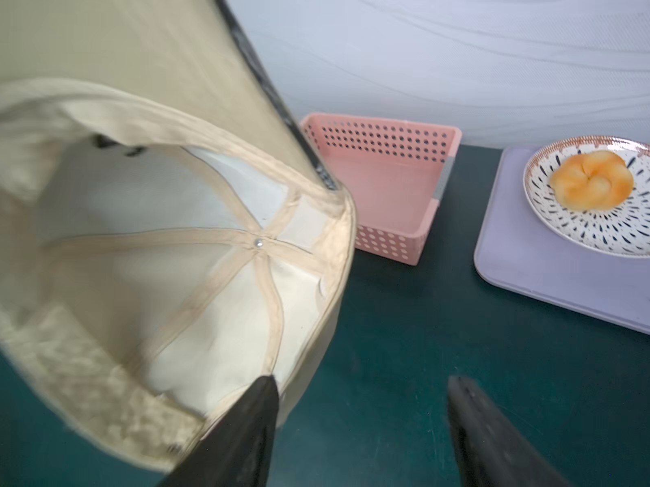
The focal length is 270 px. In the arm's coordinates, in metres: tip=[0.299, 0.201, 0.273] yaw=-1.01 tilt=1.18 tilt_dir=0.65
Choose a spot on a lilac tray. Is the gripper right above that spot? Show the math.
Lilac tray: pixel (591, 294)
Going straight down, the gripper lands at: (408, 458)
Gap right in the image ≈ 0.243 m
Gap up in the image ≈ 0.150 m
Image right, in the arm's axes = (cos(yaw), sin(yaw)) = (cos(-1.01), sin(-1.01)) = (0.532, -0.847)
Image up, in the arm's axes = (-sin(yaw), cos(yaw)) = (0.847, 0.532)
Move = gap right × image right + gap up × image up = 0.243 × (0.532, -0.847) + 0.150 × (0.847, 0.532) = (0.256, -0.126) m
New position = tip + move = (0.299, 0.201) + (0.256, -0.126) = (0.555, 0.075) m
Length of the move = √(0.256² + (-0.126)²) = 0.285 m
Lined up (within 0.02 m)? 0.285 ≥ 0.02, so no
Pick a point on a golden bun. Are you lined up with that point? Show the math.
Golden bun: pixel (589, 186)
Going straight down, the gripper lands at: (408, 458)
Gap right in the image ≈ 0.285 m
Gap up in the image ≈ 0.277 m
Image right, in the arm's axes = (cos(yaw), sin(yaw)) = (cos(-1.01), sin(-1.01)) = (0.532, -0.847)
Image up, in the arm's axes = (-sin(yaw), cos(yaw)) = (0.847, 0.532)
Move = gap right × image right + gap up × image up = 0.285 × (0.532, -0.847) + 0.277 × (0.847, 0.532) = (0.386, -0.094) m
New position = tip + move = (0.299, 0.201) + (0.386, -0.094) = (0.685, 0.107) m
Length of the move = √(0.386² + (-0.094)²) = 0.397 m
Lined up (within 0.02 m)? 0.397 ≥ 0.02, so no
